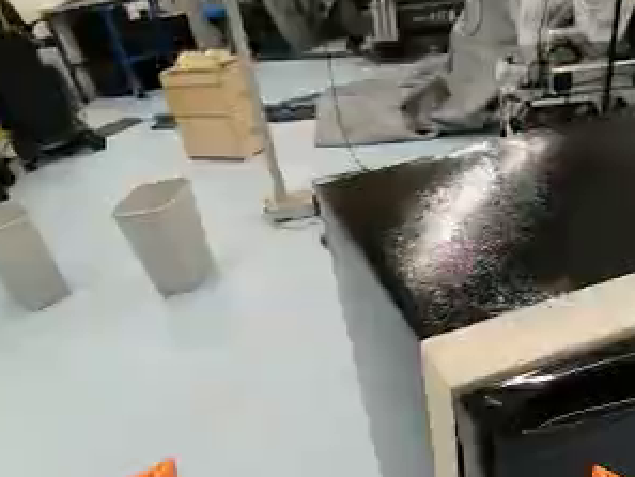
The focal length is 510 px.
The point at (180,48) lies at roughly 7.12 meters from the camera.
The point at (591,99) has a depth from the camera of 2.22 meters.
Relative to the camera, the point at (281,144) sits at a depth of 4.03 meters.
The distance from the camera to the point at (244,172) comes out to 3.55 meters.
